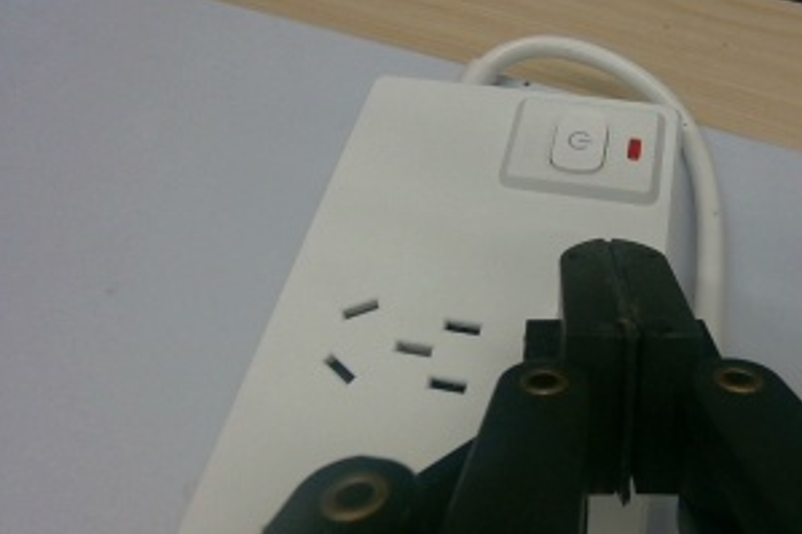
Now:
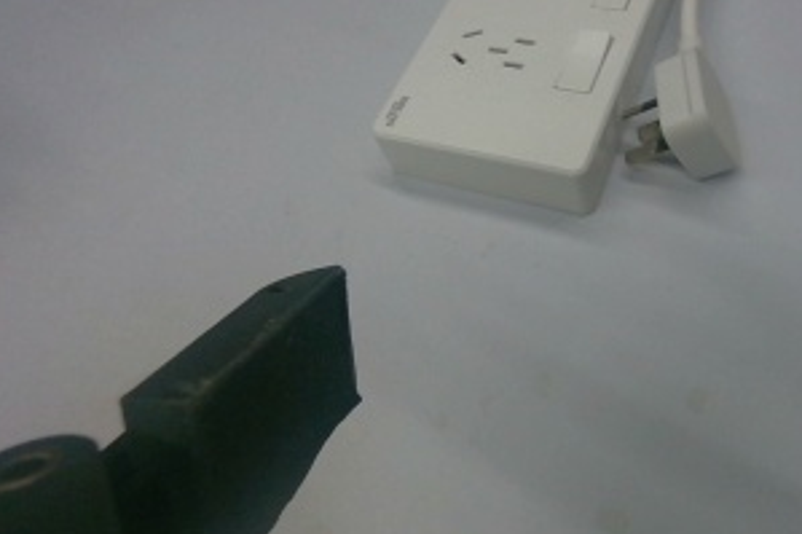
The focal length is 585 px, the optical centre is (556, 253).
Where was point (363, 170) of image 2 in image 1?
out of view
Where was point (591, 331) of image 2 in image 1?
out of view
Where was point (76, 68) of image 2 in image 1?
out of view
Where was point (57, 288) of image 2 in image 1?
out of view
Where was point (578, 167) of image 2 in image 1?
out of view
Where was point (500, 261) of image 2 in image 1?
out of view
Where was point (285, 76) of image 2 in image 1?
out of view
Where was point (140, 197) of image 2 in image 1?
out of view
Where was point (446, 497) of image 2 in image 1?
out of view
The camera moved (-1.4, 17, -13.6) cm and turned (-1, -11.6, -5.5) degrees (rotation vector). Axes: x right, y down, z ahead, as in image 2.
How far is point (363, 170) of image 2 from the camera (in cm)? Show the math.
Same point in image 1: out of view, so can't triangulate
Estimated depth ≈ 24.0 cm
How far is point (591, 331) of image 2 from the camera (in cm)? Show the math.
Same point in image 1: out of view, so can't triangulate
Estimated depth ≈ 19.1 cm
